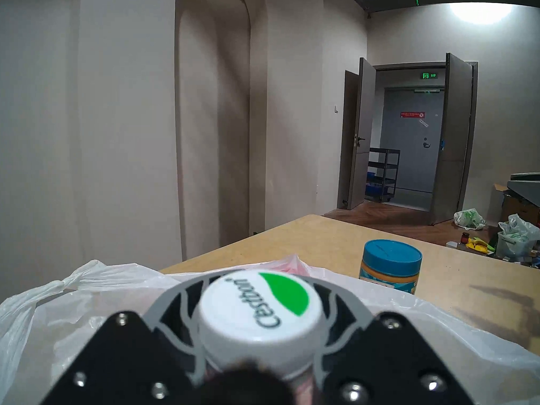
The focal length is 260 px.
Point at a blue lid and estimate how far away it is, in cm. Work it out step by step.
Location: (388, 257)
Opposite edges: (363, 253), (420, 263)
Size in pixels = √((420 - 363)² + (263 - 253)²) = 58 px
Real size ≈ 7.1 cm
Depth = focal length · real size / size in pixels = 260 · 7.1 / 58 = 31.8 cm
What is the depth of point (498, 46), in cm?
277.0
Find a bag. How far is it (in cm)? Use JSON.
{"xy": [33, 335], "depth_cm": 16.9}
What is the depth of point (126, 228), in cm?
128.3
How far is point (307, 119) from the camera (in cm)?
243.7
